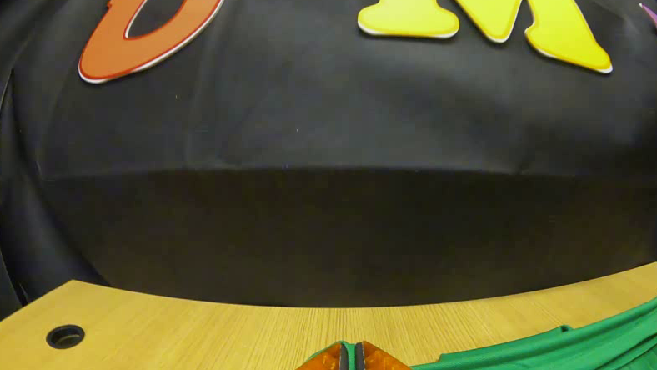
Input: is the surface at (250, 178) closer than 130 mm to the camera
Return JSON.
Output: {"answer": false}
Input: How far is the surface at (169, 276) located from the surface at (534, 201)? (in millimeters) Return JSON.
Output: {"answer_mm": 390}
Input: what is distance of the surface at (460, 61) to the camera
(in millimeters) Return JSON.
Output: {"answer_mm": 210}
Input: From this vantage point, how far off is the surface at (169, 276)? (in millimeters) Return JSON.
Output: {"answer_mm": 238}
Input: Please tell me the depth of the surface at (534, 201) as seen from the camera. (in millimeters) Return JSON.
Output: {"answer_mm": 206}
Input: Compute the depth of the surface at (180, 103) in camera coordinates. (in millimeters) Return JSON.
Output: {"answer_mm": 219}
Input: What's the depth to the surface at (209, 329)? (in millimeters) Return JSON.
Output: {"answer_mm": 201}
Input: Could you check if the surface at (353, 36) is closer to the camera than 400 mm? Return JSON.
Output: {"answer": true}
